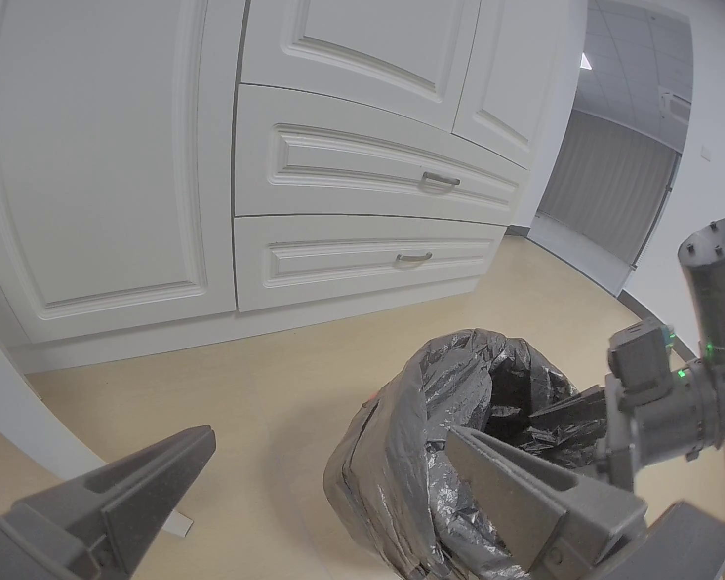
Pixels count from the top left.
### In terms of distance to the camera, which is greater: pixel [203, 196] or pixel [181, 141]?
Pixel [203, 196]

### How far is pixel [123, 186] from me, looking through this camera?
227 mm

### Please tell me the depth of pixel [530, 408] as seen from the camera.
234 mm

